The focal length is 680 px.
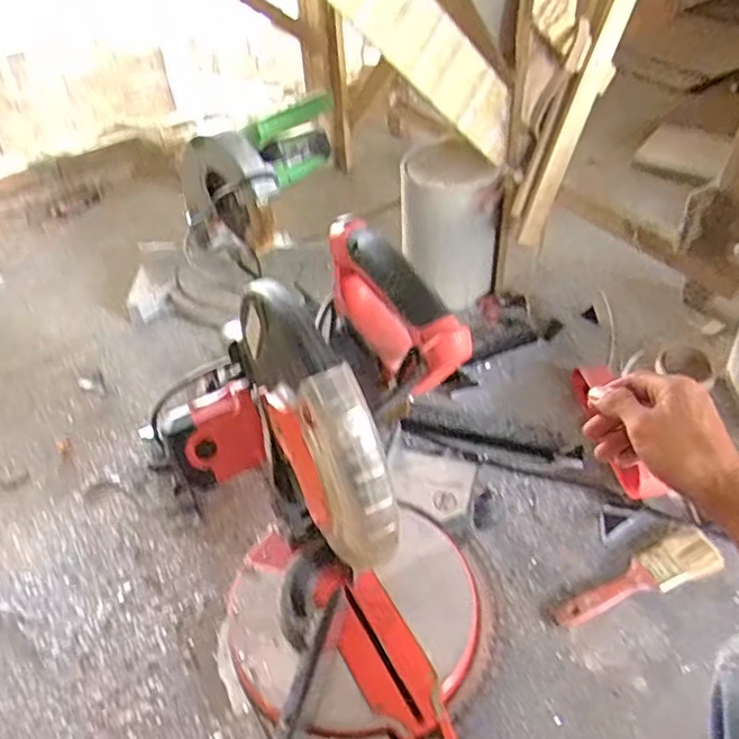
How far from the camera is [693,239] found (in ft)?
3.538

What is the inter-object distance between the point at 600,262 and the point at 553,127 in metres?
0.366

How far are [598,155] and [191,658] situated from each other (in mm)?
1264

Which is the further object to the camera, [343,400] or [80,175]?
[80,175]

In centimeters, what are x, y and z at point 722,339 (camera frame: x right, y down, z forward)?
(54.8, -4.6, 106.0)

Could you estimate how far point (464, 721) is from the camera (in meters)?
0.660

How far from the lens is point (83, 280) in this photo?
4.060ft

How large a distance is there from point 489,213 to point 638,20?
4.877ft

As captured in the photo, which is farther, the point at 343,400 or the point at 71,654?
the point at 71,654

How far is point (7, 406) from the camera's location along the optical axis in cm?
104.6

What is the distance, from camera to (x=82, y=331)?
1.144 metres

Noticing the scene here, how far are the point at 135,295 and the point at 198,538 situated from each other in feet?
1.625

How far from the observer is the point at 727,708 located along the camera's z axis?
1.421 feet

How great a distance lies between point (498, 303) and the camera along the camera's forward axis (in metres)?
1.156

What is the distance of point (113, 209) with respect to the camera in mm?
1454

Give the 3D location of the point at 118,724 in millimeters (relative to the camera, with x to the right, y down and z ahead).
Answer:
(-266, 377, 724)

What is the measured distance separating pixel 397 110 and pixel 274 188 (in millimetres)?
629

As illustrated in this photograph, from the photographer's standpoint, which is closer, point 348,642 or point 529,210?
point 348,642

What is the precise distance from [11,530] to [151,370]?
0.312m

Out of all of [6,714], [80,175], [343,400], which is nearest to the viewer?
[343,400]

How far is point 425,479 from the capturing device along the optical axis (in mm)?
839

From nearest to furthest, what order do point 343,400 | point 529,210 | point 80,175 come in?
point 343,400 → point 529,210 → point 80,175

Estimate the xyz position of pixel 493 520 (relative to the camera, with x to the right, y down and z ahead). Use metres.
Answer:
(0.159, 0.194, 0.876)
